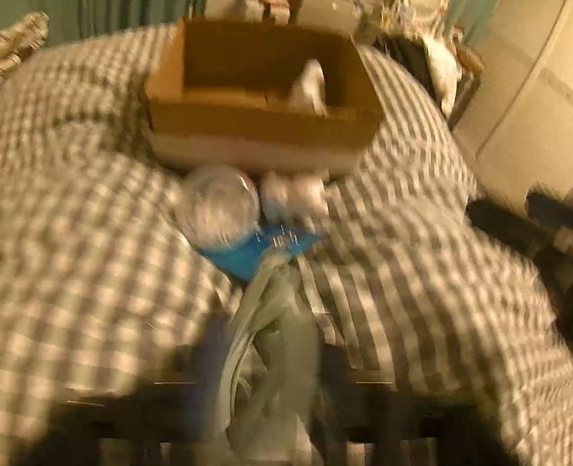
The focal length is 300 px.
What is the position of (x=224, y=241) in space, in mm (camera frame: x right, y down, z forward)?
(-48, 7, 229)

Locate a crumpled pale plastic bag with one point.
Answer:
(276, 302)

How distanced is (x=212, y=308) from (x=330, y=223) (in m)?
0.15

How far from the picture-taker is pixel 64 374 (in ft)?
0.30

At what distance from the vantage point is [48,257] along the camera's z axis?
134 mm

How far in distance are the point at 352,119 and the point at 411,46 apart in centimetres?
113.6

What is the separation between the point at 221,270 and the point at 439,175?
10.49 inches

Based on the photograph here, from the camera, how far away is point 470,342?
0.16 meters

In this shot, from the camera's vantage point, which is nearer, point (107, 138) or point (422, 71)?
point (107, 138)

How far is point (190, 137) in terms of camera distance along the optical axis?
0.807 ft

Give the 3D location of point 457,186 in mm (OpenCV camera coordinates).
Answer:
(199, -55, 302)

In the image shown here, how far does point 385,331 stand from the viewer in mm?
178

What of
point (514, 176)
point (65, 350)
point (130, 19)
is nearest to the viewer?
point (65, 350)

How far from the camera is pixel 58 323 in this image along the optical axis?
10.7 centimetres

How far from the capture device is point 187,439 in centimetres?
6.3

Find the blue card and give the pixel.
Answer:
(257, 251)

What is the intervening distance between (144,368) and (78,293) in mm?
52

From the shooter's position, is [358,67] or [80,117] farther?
[358,67]

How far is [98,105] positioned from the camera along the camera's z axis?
265 millimetres
